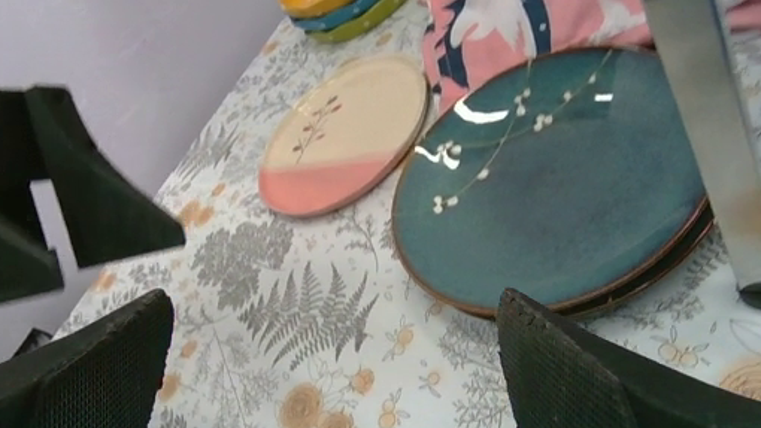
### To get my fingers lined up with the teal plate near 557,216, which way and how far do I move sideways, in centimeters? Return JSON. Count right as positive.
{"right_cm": 14.5}

